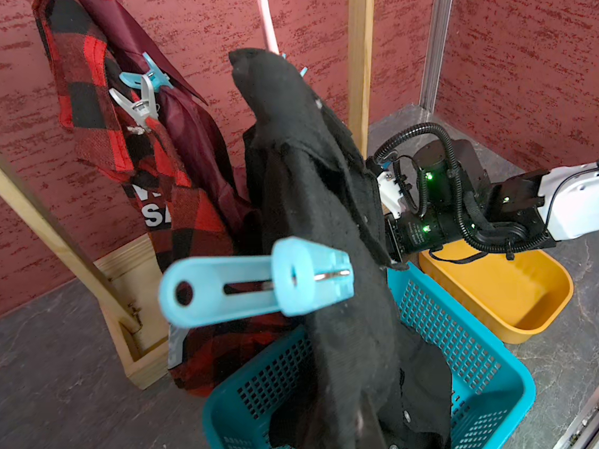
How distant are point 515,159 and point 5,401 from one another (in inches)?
43.37

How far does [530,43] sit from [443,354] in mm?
638

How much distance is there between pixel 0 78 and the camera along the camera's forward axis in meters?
0.524

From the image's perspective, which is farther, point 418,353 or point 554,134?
point 554,134

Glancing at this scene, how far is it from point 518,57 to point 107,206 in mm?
899

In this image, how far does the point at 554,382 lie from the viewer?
512mm

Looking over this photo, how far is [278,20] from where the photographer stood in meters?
0.658

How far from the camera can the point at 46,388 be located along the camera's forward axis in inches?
24.40

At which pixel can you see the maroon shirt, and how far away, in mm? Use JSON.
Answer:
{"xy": [196, 141], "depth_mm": 319}

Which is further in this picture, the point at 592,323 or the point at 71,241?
the point at 592,323

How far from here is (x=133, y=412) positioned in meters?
0.577

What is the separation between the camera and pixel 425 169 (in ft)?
1.309

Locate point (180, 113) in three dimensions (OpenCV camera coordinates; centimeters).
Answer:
(-10.0, -9.1, 32.2)

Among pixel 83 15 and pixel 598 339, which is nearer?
pixel 83 15

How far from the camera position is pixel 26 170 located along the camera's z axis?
24.05 inches

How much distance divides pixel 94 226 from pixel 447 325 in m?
0.649

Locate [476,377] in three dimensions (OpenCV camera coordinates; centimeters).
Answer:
(24.6, 19.7, 47.5)

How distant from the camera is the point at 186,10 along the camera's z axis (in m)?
0.577
